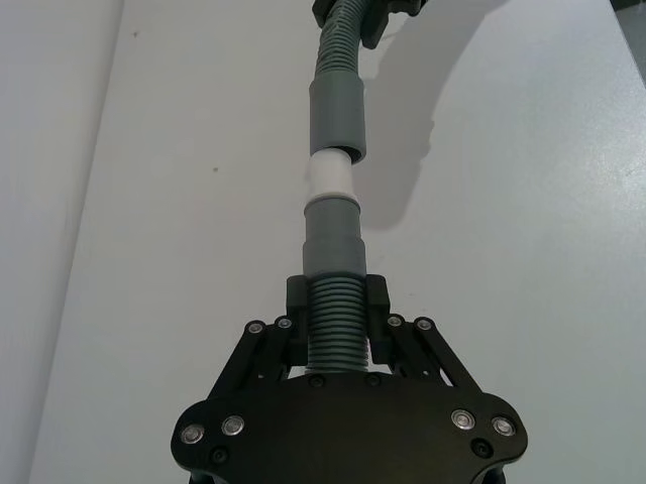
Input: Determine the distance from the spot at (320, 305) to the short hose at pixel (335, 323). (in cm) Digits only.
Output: 0.9
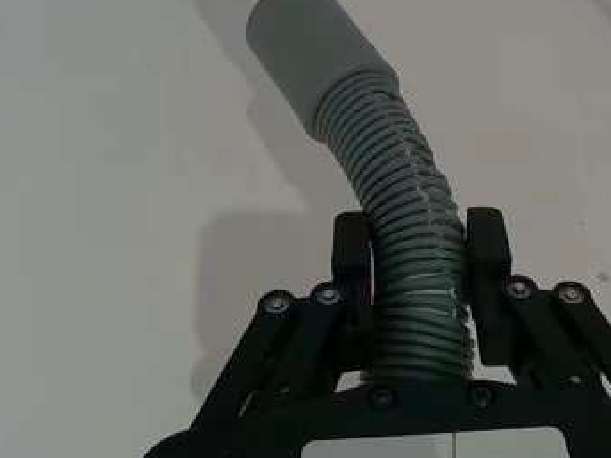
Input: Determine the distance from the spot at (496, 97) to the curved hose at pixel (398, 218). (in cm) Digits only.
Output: 18.6
